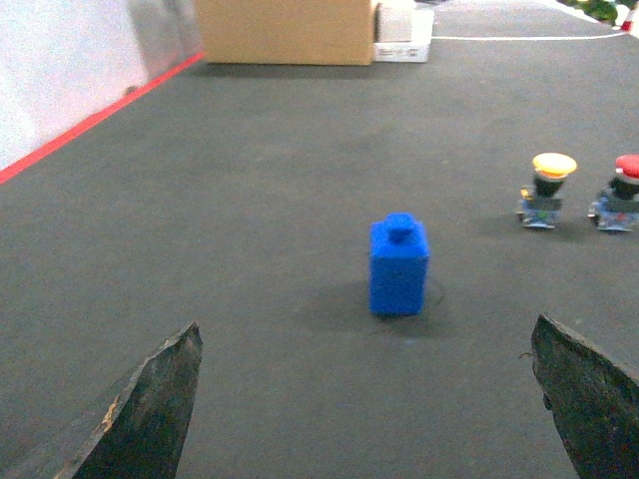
How wide do my fingers need to spread to hold the blue bin, in millimetres? Roughly is fine. Just the number.
=> 47
depth of the blue bin
Report lengths in millimetres. Roughly is fine. Just the number.
=> 324
